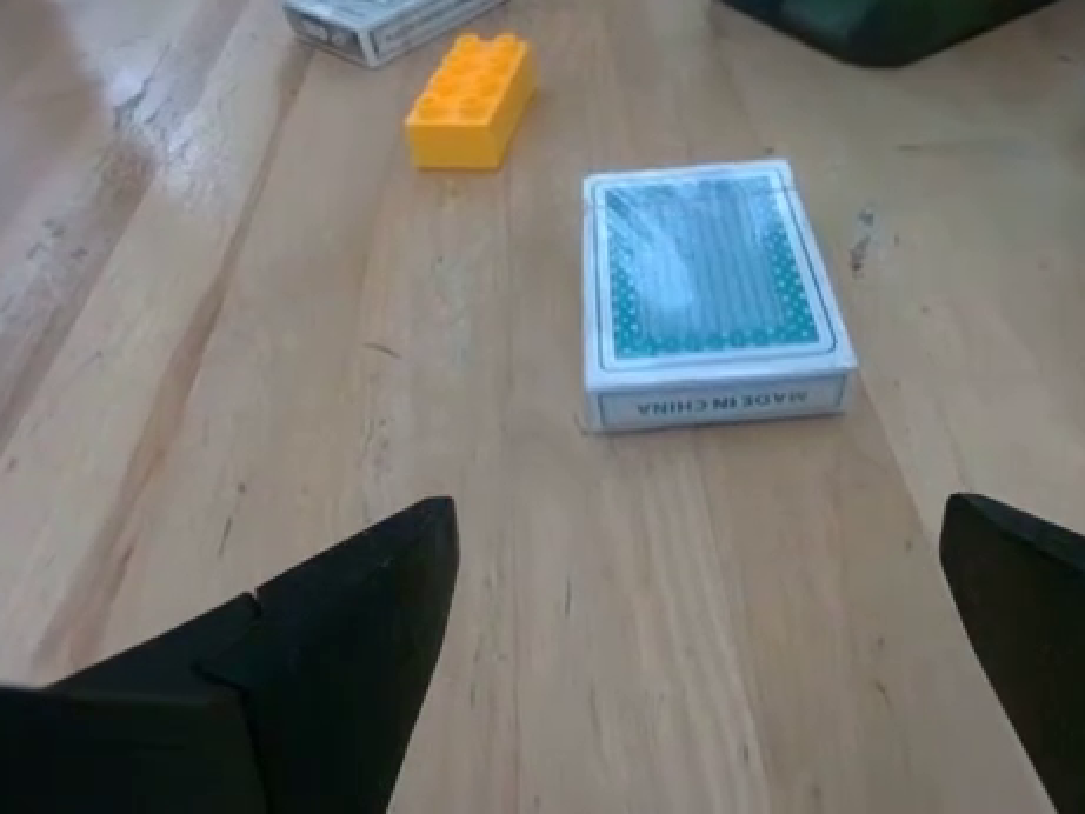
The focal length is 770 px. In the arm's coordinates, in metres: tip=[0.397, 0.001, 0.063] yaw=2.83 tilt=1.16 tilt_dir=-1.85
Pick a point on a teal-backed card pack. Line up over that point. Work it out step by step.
Teal-backed card pack: at (719, 344)
Going straight down, the gripper lands at: (706, 706)
Error right in the image ≈ 0.010 m
Error up in the image ≈ 0.081 m
Image right, in the arm's axes = (cos(yaw), sin(yaw)) = (cos(2.83), sin(2.83)) = (-0.952, 0.307)
Image up, in the arm's axes = (-sin(yaw), cos(yaw)) = (-0.307, -0.952)
Move = error right × image right + error up × image up = 0.010 × (-0.952, 0.307) + 0.081 × (-0.307, -0.952) = (-0.034, -0.074) m
Goal = tip + move = (0.397, 0.001) + (-0.034, -0.074) = (0.363, -0.073) m
Distance to move = √((-0.034)² + (-0.074)²) = 0.081 m
Lined up before moving (within 0.02 m)? 0.081 ≥ 0.02, so no
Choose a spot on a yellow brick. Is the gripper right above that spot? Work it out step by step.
Yellow brick: at (467, 109)
Going straight down, the gripper lands at: (706, 706)
Error right in the image ≈ -0.068 m
Error up in the image ≈ 0.198 m
Image right, in the arm's axes = (cos(yaw), sin(yaw)) = (cos(2.83), sin(2.83)) = (-0.952, 0.307)
Image up, in the arm's axes = (-sin(yaw), cos(yaw)) = (-0.307, -0.952)
Move = error right × image right + error up × image up = -0.068 × (-0.952, 0.307) + 0.198 × (-0.307, -0.952) = (0.004, -0.209) m
Goal = tip + move = (0.397, 0.001) + (0.004, -0.209) = (0.401, -0.208) m
Distance to move = √(0.004² + (-0.209)²) = 0.209 m
Lined up (within 0.02 m)? 0.209 ≥ 0.02, so no
